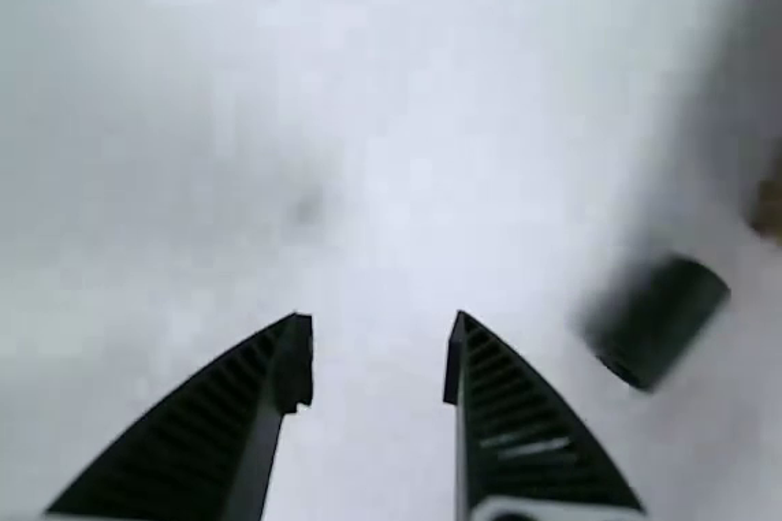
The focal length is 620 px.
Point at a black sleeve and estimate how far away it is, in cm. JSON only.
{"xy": [658, 320], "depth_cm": 17.5}
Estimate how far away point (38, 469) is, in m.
0.159
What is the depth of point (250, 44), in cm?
17.2
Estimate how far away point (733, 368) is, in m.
0.183
